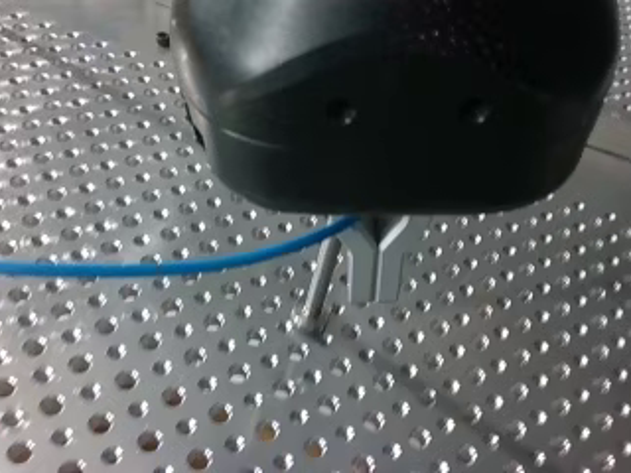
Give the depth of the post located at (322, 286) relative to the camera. 258mm
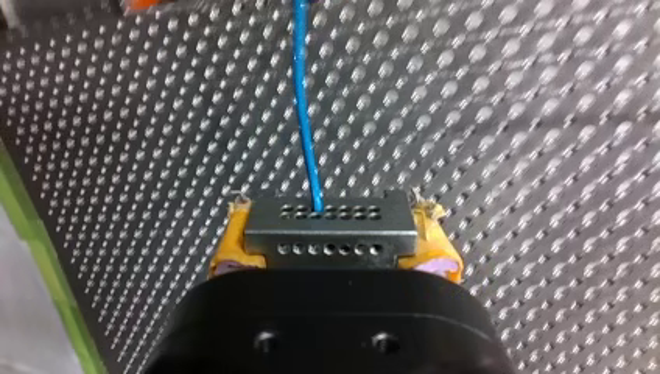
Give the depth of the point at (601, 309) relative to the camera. 336mm
